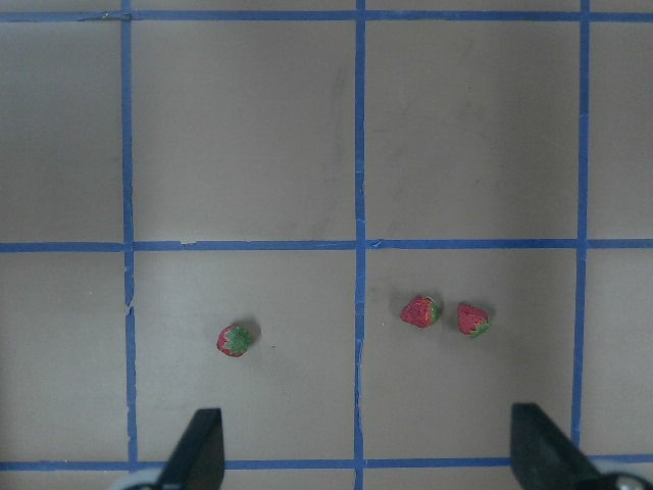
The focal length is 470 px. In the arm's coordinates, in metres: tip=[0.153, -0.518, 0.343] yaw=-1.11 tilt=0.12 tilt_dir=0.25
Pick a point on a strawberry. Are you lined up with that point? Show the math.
Strawberry: at (420, 313)
Where the gripper would land: (335, 305)
Offset right in the picture ≈ 0.085 m
Offset up in the picture ≈ -0.008 m
Picture right, in the arm's axes = (cos(yaw), sin(yaw)) = (cos(-1.11), sin(-1.11)) = (0.445, -0.896)
Picture up, in the arm's axes = (-sin(yaw), cos(yaw)) = (0.896, 0.445)
Move = offset right × picture right + offset up × picture up = 0.085 × (0.445, -0.896) + (-0.008) × (0.896, 0.445) = (0.031, -0.080) m
Goal = tip + move = (0.153, -0.518) + (0.031, -0.080) = (0.184, -0.598) m
Length of the move = √(0.031² + (-0.080)²) = 0.086 m
Lined up (within 0.02 m)? 0.086 ≥ 0.02, so no
